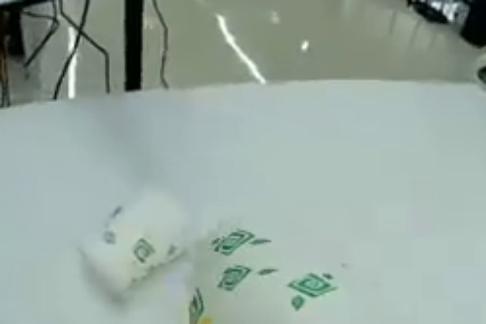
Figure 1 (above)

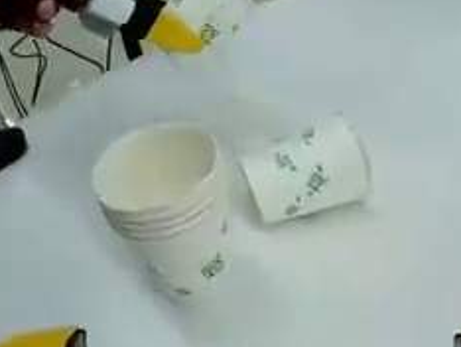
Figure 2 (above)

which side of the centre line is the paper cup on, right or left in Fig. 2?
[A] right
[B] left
A
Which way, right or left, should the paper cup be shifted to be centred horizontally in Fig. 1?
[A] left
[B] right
B
